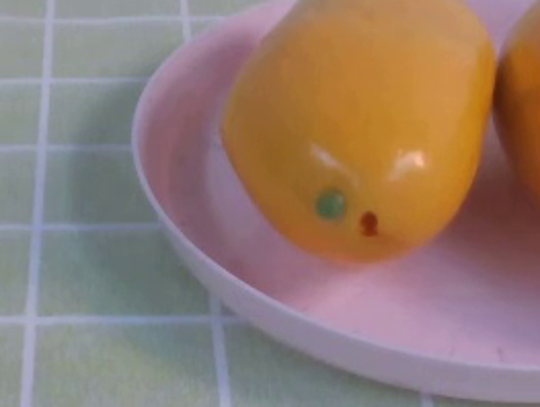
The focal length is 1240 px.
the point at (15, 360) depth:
305mm
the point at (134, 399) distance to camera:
297mm
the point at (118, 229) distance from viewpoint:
352mm
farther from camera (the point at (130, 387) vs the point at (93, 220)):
the point at (93, 220)
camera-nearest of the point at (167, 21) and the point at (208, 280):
the point at (208, 280)
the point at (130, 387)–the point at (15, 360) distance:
31mm
